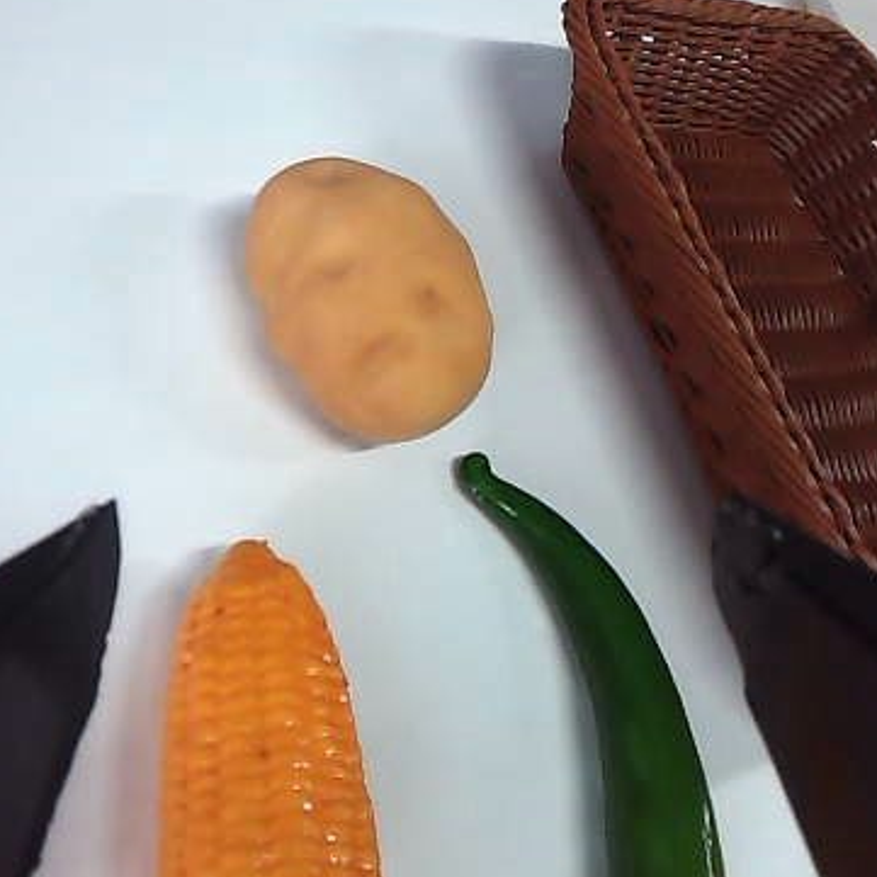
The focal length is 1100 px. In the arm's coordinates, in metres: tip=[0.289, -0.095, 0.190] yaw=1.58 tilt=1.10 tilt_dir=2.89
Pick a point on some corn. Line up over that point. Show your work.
Corn: pixel (268, 812)
Where the gripper would land: (83, 857)
Offset right in the picture: about 0.027 m
Offset up in the picture: about 0.002 m
Picture right, in the arm's axes = (cos(yaw), sin(yaw)) = (cos(1.58), sin(1.58)) = (-0.009, 1.000)
Picture up, in the arm's axes = (-sin(yaw), cos(yaw)) = (-1.000, -0.009)
Move = offset right * picture right + offset up * picture up = 0.027 * (-0.009, 1.000) + 0.002 * (-1.000, -0.009) = (-0.002, 0.027) m
Target = tip + move = (0.289, -0.095) + (-0.002, 0.027) = (0.287, -0.068) m
Distance to move = sqrt((-0.002)^2 + 0.027^2) = 0.027 m
Lined up before the move (within 0.02 m)? 0.027 >= 0.02, so no
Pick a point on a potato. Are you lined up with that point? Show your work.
Potato: pixel (365, 283)
Where the gripper would land: (83, 857)
Offset right in the picture: about 0.036 m
Offset up in the picture: about 0.134 m
Picture right, in the arm's axes = (cos(yaw), sin(yaw)) = (cos(1.58), sin(1.58)) = (-0.009, 1.000)
Picture up, in the arm's axes = (-sin(yaw), cos(yaw)) = (-1.000, -0.009)
Move = offset right * picture right + offset up * picture up = 0.036 * (-0.009, 1.000) + 0.134 * (-1.000, -0.009) = (-0.134, 0.035) m
Target = tip + move = (0.289, -0.095) + (-0.134, 0.035) = (0.155, -0.060) m
Distance to move = sqrt((-0.134)^2 + 0.035^2) = 0.138 m
Lined up (within 0.02 m)? 0.138 >= 0.02, so no
